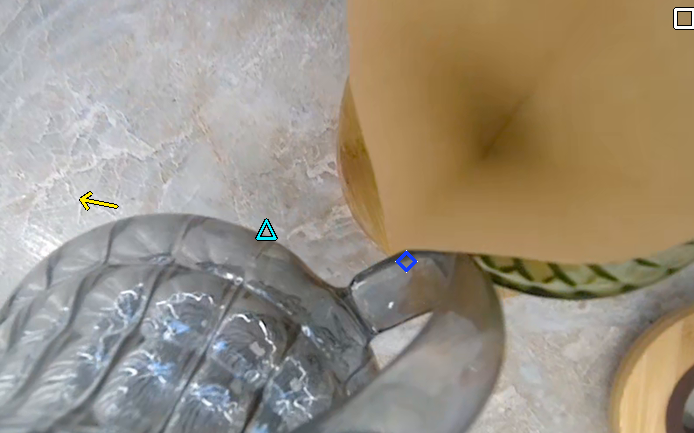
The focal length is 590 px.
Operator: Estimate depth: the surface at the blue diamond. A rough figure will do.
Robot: 13 centimetres
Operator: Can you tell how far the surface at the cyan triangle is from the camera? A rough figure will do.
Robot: 30 centimetres
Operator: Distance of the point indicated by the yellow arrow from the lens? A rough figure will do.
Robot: 30 centimetres
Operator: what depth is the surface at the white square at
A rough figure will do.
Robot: 13 centimetres
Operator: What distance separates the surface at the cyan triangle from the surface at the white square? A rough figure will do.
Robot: 21 centimetres
